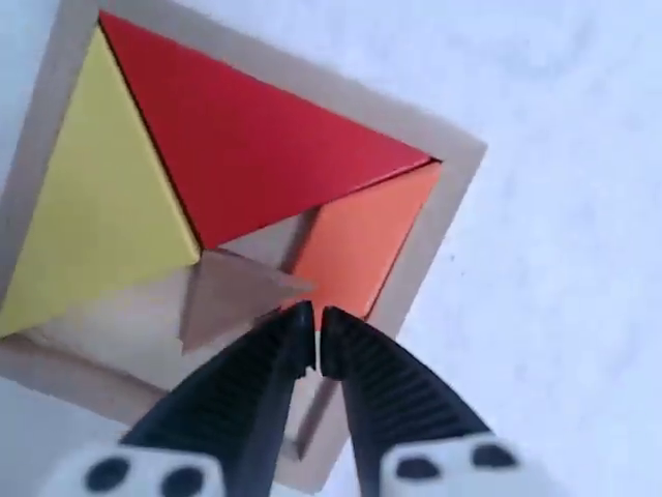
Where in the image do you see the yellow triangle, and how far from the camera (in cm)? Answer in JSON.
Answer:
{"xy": [93, 198], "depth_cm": 14.0}

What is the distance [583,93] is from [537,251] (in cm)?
5.0

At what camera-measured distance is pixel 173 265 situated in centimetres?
14.3

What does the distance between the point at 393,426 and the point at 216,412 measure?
33 mm

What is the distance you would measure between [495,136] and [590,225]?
4.2 centimetres

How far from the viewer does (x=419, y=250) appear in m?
0.143

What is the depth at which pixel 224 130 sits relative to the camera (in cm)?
13.5

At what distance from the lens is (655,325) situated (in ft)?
0.512

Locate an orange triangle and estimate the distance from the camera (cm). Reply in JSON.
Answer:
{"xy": [363, 242], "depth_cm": 14.2}

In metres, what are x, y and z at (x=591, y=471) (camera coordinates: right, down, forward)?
(0.094, 0.081, 0.166)

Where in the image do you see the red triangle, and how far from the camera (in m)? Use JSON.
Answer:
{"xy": [258, 155], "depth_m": 0.137}

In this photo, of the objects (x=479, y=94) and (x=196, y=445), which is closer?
(x=196, y=445)

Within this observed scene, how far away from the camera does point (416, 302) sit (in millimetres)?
155

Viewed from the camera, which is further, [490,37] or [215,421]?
[490,37]

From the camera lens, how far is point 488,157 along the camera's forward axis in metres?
0.148

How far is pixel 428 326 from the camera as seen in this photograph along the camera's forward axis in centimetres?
15.7

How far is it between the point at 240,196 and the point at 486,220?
0.078 m

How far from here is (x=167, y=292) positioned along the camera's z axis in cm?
14.7

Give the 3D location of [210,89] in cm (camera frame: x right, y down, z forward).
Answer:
(-3.2, -4.3, 13.3)

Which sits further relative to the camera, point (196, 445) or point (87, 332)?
point (87, 332)

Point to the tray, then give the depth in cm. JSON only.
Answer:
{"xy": [457, 178], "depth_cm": 13.8}
